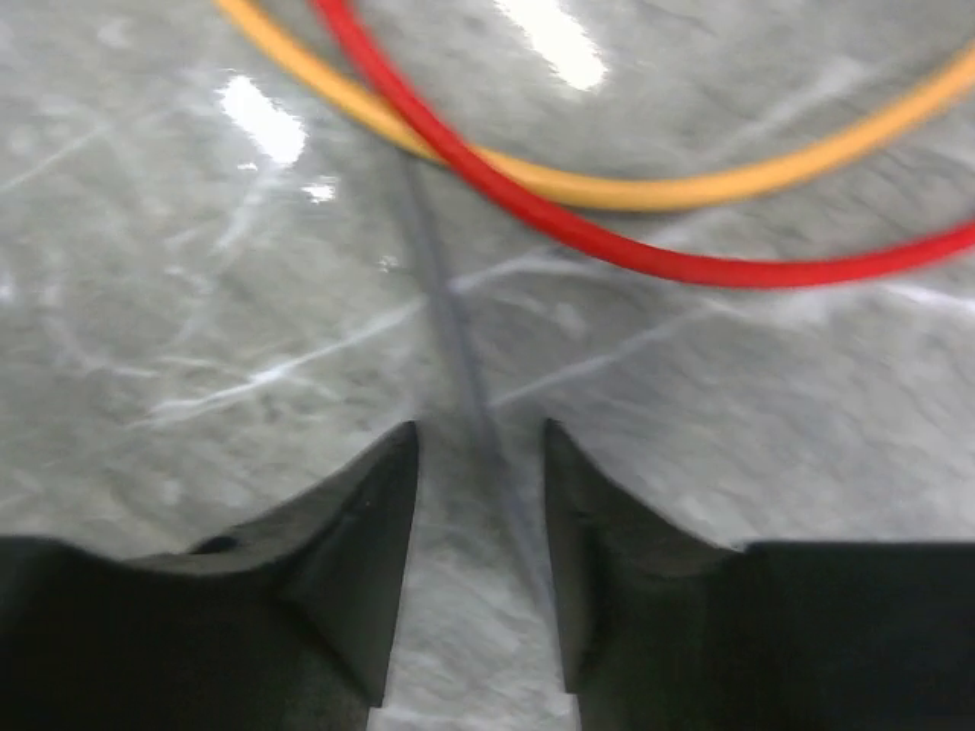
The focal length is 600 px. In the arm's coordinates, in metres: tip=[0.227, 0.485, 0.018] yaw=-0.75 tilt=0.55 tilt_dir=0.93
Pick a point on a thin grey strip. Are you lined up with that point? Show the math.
Thin grey strip: at (454, 352)
Where the gripper would land: (478, 432)
Offset right in the picture ≈ -0.006 m
Offset up in the picture ≈ 0.021 m
Picture right, in the arm's axes = (cos(yaw), sin(yaw)) = (cos(-0.75), sin(-0.75)) = (0.732, -0.682)
Picture up, in the arm's axes = (-sin(yaw), cos(yaw)) = (0.682, 0.732)
Move = offset right × picture right + offset up × picture up = -0.006 × (0.732, -0.682) + 0.021 × (0.682, 0.732) = (0.010, 0.019) m
Goal = tip + move = (0.227, 0.485) + (0.010, 0.019) = (0.237, 0.504) m
Distance to move = √(0.010² + 0.019²) = 0.021 m
Lined up (within 0.02 m)? 0.021 ≥ 0.02, so no
